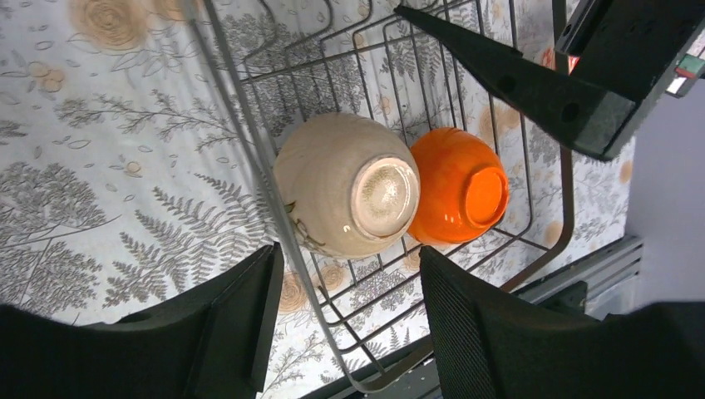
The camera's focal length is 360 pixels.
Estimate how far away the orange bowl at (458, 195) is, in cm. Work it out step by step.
True size ≈ 10.3 cm
Edge pixels: (457, 244), (461, 130)
Apparent size = √((461 − 457)² + (244 − 130)²) = 114 px
Distance = focal length × true size / apparent size = 360 × 10.3 / 114 = 32.5 cm
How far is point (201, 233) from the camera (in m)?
0.271
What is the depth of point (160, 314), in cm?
7.5
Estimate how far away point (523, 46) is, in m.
0.418
